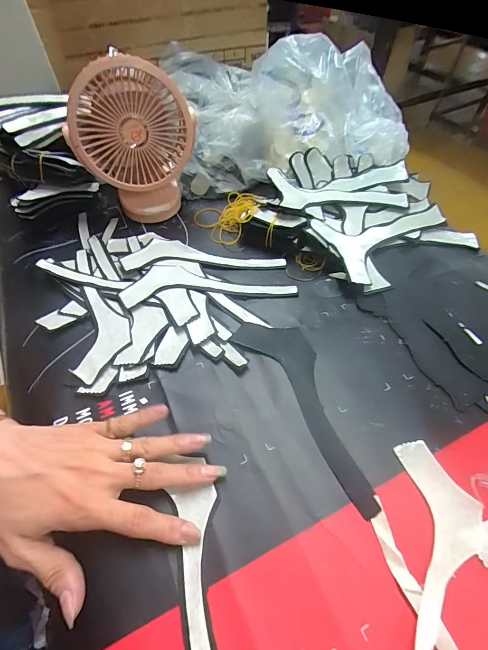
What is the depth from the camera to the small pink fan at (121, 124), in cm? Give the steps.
Edge pixels: (73, 82), (180, 204)
True size across the line of sight ≈ 19.3 cm
Apparent size = √((180 - 73)² + (204 - 82)²) = 162 px
Focal length ≈ 330 px
Depth = focal length · true size / apparent size = 330 · 19.3 / 162 = 39.3 cm
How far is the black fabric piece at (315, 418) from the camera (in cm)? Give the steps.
Edge pixels: (240, 325), (379, 510)
True size across the line of sight ≈ 20.5 cm
Apparent size = √((379 - 240)² + (510 - 325)²) = 231 px
Depth = focal length · true size / apparent size = 330 · 20.5 / 231 = 29.3 cm
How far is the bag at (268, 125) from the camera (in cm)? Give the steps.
Edge pixels: (183, 171), (407, 132)
True size across the line of sight ≈ 33.5 cm
Apparent size = √((407 - 183)² + (171 - 132)²) = 227 px
Depth = focal length · true size / apparent size = 330 · 33.5 / 227 = 48.7 cm
